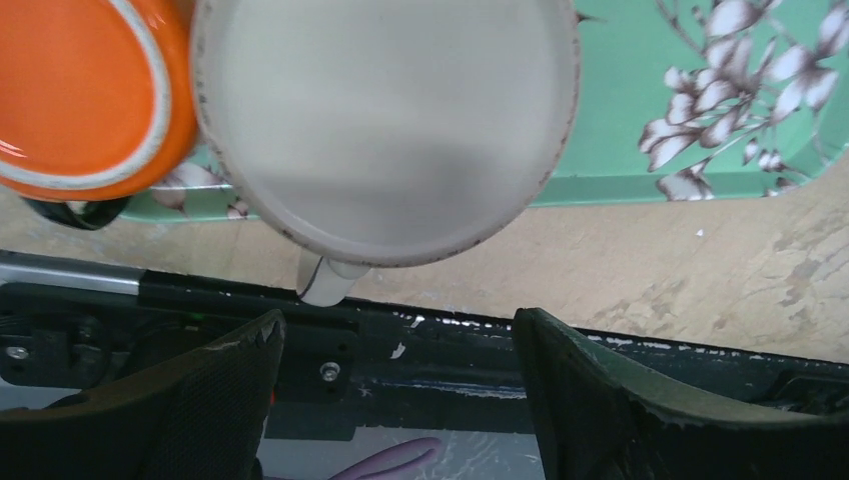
1. Can you say whether the tray near column 712, row 122 must move left to come in line with the gripper, which is not moving? Reply YES or NO.
YES
2. Which side of the image would the tray near column 712, row 122 move toward on its way to the mug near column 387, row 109, the left or the right?
Left
3. Tell me: is the tray near column 712, row 122 closer to or farther from the camera than the mug?
Farther
